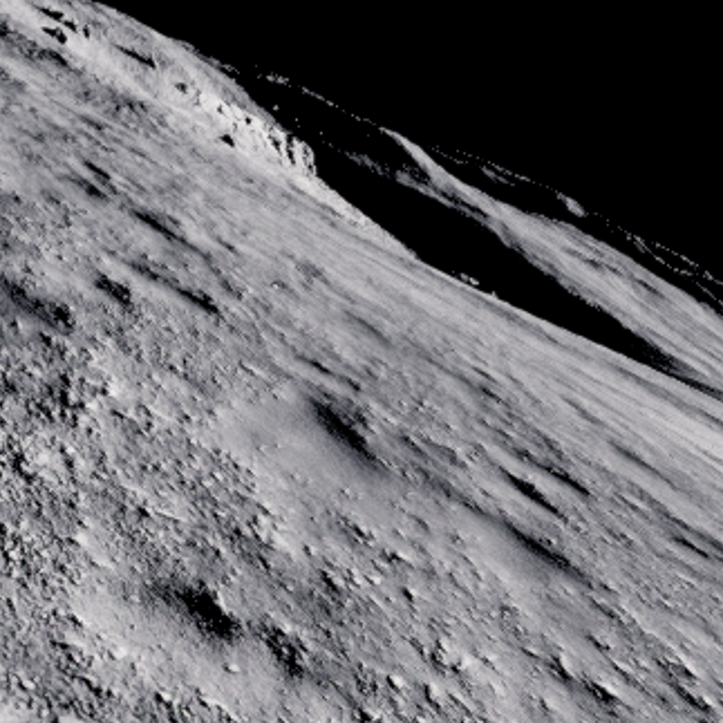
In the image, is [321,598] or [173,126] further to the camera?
[173,126]

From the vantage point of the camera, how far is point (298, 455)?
4890 millimetres

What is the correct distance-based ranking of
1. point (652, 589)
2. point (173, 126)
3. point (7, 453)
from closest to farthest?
point (7, 453) → point (652, 589) → point (173, 126)

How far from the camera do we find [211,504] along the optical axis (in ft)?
12.5

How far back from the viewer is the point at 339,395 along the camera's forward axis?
6.47 meters

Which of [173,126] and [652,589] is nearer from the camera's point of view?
[652,589]

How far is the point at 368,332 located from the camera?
370 inches

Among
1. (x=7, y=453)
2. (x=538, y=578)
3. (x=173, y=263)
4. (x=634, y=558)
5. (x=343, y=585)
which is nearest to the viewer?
(x=7, y=453)

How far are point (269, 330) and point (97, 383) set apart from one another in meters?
3.02

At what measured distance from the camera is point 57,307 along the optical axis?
5.26 meters

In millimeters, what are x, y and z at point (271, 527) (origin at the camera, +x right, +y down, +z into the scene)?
(-497, 918, 3877)

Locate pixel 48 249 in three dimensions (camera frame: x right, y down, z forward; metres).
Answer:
(-2.84, -1.00, 6.38)

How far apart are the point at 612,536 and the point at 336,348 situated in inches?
133

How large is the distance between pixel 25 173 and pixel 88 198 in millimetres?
758

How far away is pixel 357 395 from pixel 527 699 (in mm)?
3570

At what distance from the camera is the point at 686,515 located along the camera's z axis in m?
8.22

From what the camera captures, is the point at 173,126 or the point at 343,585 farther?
the point at 173,126

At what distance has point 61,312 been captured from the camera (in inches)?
206

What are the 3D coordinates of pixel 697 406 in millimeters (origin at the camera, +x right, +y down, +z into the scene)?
(23581, 3312, 51879)

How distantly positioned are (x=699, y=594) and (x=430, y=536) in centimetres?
284

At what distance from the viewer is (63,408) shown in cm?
398

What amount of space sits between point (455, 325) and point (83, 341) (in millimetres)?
10026

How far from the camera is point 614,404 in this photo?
15088 mm
